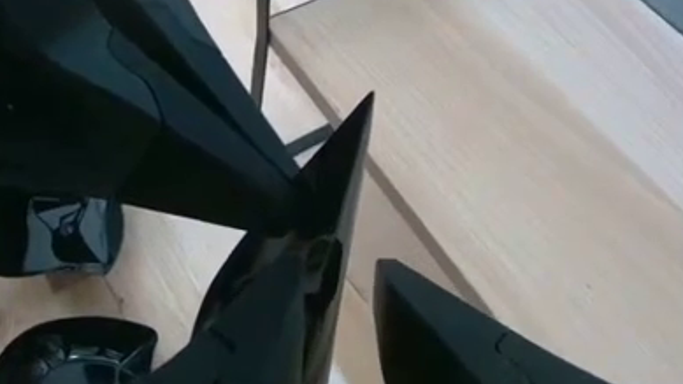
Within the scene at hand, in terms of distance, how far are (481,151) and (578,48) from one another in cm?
8.8

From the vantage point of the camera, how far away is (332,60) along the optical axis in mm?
275

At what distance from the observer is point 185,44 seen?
12.4 centimetres

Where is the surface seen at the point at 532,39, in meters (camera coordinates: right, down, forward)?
(0.095, -0.077, 0.295)

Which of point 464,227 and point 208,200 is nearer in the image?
point 208,200

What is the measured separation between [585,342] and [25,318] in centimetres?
30.7

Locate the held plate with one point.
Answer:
(334, 172)

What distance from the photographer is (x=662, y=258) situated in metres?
0.245

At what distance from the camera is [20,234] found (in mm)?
333

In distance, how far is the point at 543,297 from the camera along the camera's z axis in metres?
0.228

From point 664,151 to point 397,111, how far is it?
12.3 centimetres

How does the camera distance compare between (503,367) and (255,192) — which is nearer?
(503,367)

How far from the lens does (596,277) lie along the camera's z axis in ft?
0.774

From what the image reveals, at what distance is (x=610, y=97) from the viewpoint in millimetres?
284

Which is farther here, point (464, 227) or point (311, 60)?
point (311, 60)

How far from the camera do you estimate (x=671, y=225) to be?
0.254 meters

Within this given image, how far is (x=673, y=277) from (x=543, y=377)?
8.19 inches

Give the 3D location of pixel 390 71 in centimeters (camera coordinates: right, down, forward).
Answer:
(2.3, -5.8, 27.5)
